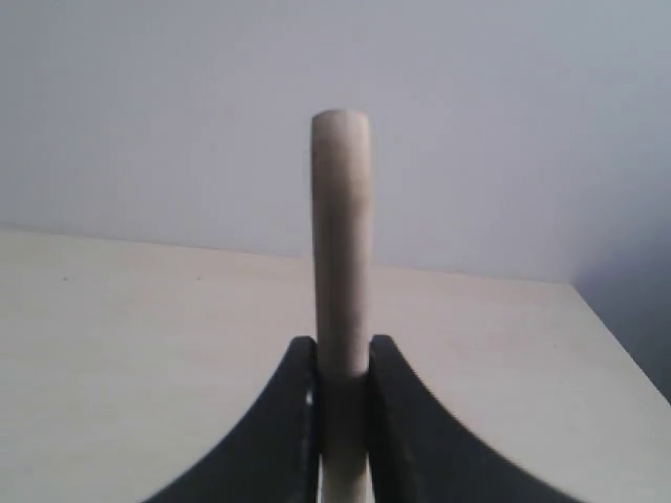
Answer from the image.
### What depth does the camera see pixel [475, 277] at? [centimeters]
About 65 cm.

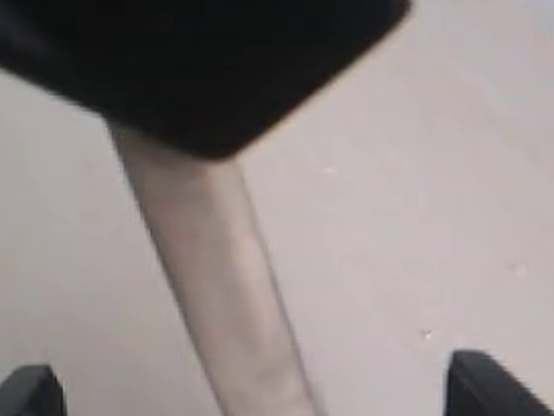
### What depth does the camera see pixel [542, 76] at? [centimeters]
About 54 cm.

